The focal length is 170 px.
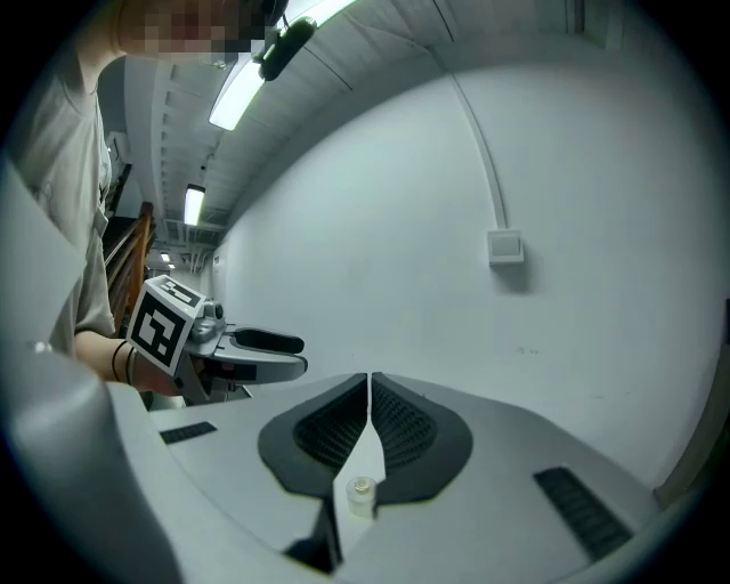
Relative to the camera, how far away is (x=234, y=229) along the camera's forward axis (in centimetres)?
187.2

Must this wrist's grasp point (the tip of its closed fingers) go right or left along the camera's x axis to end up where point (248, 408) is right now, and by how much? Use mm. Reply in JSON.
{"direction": "left", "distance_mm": 42}

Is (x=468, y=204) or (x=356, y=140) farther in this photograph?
(x=356, y=140)

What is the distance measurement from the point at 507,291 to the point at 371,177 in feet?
2.039

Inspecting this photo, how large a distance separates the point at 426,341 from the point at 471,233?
0.338 metres

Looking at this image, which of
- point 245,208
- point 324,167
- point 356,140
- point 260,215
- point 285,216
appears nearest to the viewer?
point 356,140

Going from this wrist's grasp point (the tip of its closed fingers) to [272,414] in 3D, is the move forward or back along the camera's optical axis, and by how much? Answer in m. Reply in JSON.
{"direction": "back", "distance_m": 0.053}

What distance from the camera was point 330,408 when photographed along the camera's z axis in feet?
0.208

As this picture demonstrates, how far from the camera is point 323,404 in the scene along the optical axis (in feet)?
0.209

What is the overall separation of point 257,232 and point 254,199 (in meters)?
0.472

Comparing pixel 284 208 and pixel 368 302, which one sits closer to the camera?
pixel 368 302

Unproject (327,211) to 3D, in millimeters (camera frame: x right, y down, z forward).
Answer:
(-184, -368, 762)

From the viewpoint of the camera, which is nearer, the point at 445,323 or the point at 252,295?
the point at 445,323

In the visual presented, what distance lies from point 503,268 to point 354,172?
26.96 inches

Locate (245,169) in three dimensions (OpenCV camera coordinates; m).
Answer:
(-1.321, -1.312, 1.423)

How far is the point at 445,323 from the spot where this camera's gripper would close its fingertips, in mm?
424

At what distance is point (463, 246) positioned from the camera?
0.434m

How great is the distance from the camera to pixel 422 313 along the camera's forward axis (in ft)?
1.642

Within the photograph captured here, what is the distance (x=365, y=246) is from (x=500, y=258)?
0.437 m

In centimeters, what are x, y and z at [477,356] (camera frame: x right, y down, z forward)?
(29.8, 18.1, 40.3)

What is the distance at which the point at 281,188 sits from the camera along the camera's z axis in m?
1.096

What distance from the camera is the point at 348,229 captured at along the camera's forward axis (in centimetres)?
68.3

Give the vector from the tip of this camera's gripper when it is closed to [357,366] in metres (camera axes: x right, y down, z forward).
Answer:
(-0.030, 0.249, 0.534)

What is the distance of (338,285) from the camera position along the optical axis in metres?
0.707

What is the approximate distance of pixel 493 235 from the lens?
0.353 metres

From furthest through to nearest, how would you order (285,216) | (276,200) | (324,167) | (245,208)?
(245,208), (276,200), (285,216), (324,167)

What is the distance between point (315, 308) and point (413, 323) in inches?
18.84
